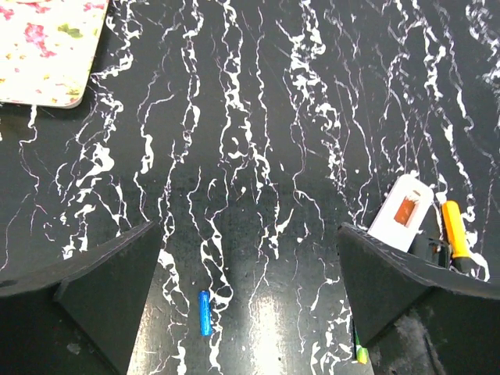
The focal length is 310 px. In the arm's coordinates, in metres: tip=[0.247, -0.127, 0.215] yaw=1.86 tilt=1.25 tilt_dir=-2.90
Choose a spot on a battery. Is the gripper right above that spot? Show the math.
Battery: at (204, 297)
Spot straight below the gripper: (223, 274)
Offset right in the image ≈ -0.020 m
Offset up in the image ≈ -0.024 m
Image right, in the arm's axes = (cos(yaw), sin(yaw)) = (cos(1.86), sin(1.86)) = (-0.285, 0.958)
Image up, in the arm's axes = (-sin(yaw), cos(yaw)) = (-0.958, -0.285)
Move = offset right × image right + offset up × image up = -0.020 × (-0.285, 0.958) + (-0.024) × (-0.958, -0.285) = (0.029, -0.012) m
New position = tip + move = (0.247, -0.127) + (0.029, -0.012) = (0.276, -0.139) m
Length of the move = √(0.029² + (-0.012)²) = 0.031 m
Lined up (within 0.02 m)? 0.031 ≥ 0.02, so no
